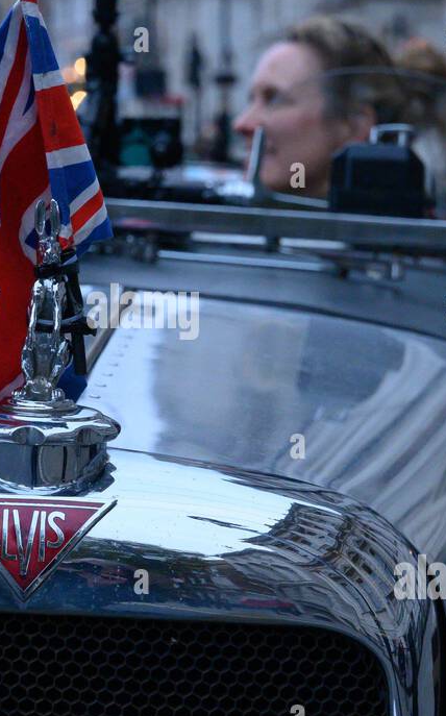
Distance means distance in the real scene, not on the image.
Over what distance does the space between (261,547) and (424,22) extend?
49.3 m

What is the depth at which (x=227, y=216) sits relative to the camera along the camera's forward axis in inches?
123

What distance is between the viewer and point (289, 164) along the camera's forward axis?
4.20 metres

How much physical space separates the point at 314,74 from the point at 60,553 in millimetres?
2546

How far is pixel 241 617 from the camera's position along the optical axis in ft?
6.37

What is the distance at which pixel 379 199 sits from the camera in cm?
344

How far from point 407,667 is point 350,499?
21cm

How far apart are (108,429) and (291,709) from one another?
1.07 ft

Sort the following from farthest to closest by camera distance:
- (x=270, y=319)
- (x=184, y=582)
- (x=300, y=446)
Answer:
1. (x=270, y=319)
2. (x=300, y=446)
3. (x=184, y=582)

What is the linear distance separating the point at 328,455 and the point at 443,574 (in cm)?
19

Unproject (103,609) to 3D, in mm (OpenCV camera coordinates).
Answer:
(-113, 237, 1922)

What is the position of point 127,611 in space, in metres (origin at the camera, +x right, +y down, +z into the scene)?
(-0.09, 0.24, 1.93)

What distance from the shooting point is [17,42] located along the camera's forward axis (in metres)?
2.05

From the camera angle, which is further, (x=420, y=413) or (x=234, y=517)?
(x=420, y=413)

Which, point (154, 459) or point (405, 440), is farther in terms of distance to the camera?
point (405, 440)

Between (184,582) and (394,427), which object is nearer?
(184,582)

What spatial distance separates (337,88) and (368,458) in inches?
69.6

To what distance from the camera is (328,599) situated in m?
1.97

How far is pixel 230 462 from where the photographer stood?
2.18m

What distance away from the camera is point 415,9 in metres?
50.3

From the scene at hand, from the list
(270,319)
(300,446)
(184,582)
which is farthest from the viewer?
(270,319)

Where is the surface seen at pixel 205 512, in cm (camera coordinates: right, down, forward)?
(-2, 15, 198)

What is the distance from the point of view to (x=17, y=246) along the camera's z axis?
7.05 ft
